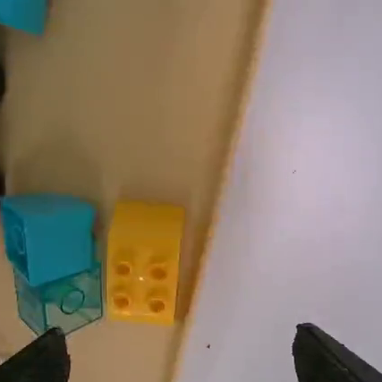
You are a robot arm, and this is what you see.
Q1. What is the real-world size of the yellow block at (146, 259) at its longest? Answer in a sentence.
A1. It measures roughly 5.7 cm.

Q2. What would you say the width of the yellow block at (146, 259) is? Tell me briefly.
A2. Maybe 3.2 cm.

